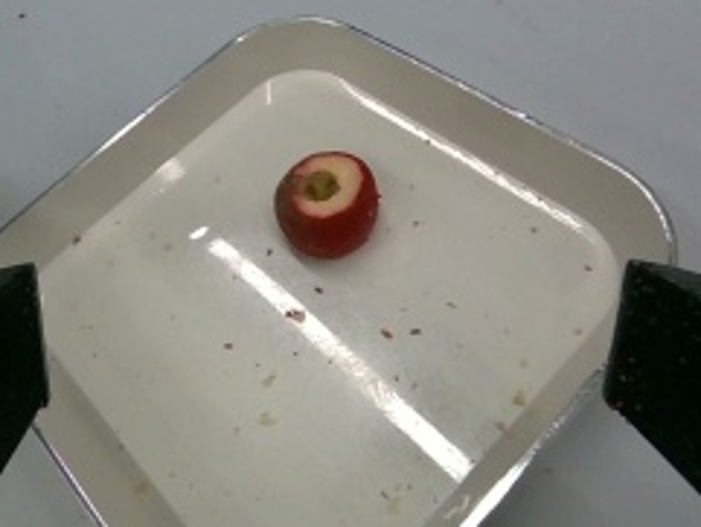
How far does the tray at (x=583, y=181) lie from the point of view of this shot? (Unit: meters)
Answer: The distance between the lens and the tray at (x=583, y=181) is 0.175 m.
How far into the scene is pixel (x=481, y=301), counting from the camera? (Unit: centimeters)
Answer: From where the picture was taken, pixel (x=481, y=301) is about 17.2 cm away.
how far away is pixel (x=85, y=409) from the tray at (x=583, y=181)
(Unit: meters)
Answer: The distance separating the tray at (x=583, y=181) and pixel (x=85, y=409) is roughly 0.148 m.
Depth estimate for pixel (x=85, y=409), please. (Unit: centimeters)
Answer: The range from the camera to pixel (x=85, y=409) is 16.8 cm.
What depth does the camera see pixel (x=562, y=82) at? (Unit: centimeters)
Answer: The camera is separated from pixel (x=562, y=82) by 20.8 cm.
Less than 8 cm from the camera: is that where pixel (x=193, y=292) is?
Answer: Nope
